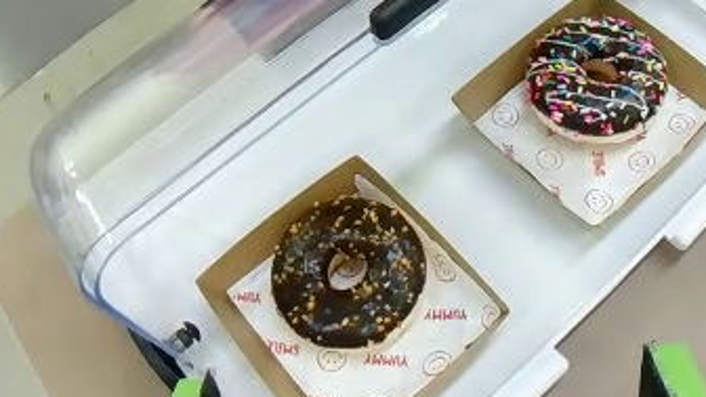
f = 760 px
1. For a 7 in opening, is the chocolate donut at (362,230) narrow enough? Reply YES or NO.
YES
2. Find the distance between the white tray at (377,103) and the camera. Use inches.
approximately 20.8 in
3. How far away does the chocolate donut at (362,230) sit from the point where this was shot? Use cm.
approximately 44.1 cm
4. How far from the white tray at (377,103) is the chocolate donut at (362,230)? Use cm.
approximately 11.7 cm
